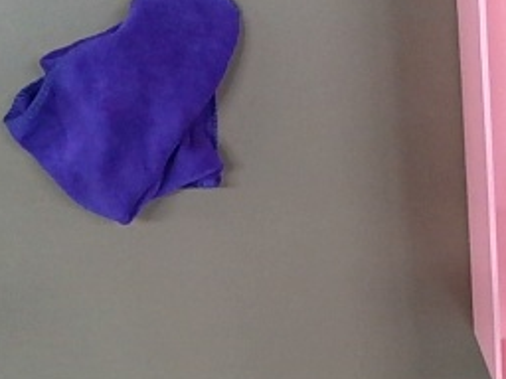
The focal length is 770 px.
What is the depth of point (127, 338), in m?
0.613
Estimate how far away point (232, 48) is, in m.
0.550
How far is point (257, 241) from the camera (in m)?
0.599
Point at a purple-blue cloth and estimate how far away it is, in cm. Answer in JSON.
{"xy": [119, 117], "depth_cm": 53.7}
